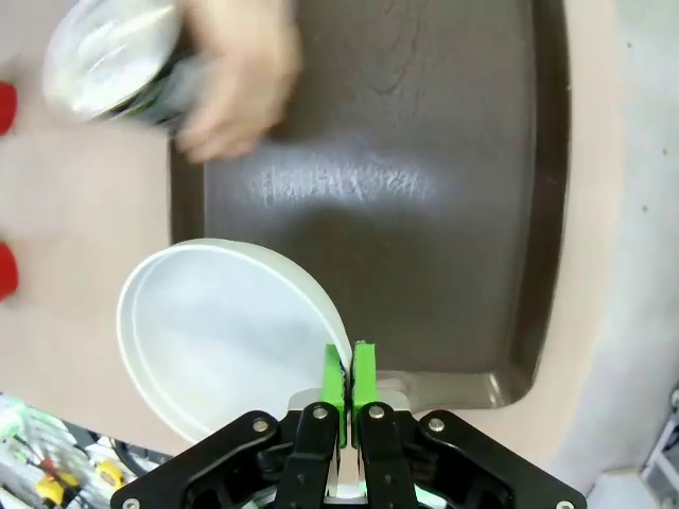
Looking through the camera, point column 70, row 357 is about 34.2 centimetres away.
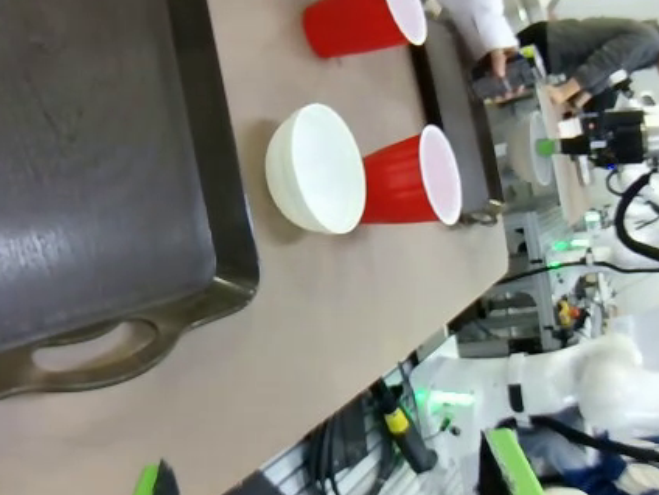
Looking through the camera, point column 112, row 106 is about 35.7 centimetres away.
